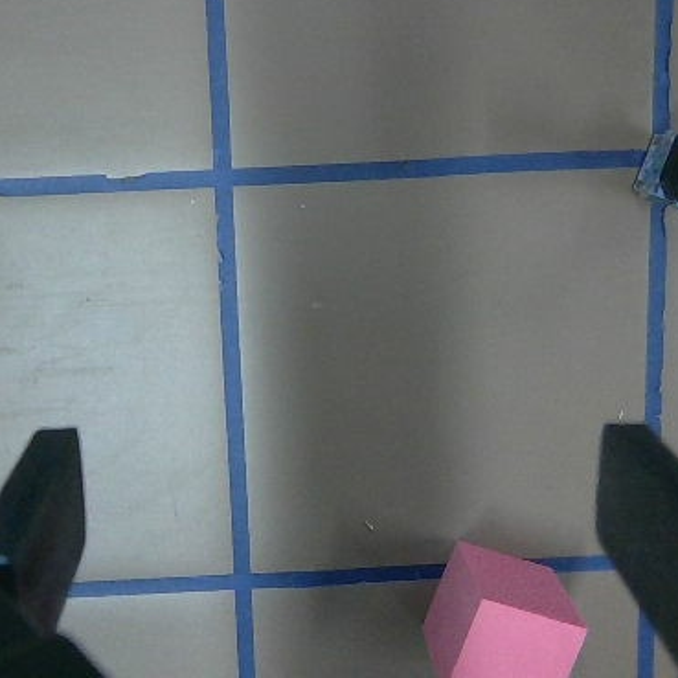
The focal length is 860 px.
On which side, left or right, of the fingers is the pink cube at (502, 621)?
Right.
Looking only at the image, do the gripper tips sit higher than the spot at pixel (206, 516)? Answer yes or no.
Yes.
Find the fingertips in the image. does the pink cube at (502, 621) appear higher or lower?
Lower.
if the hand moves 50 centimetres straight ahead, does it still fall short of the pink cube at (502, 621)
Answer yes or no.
No.
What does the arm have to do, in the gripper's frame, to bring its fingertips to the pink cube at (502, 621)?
Right 10.0 centimetres, down 21.8 centimetres and forward 25.0 centimetres.
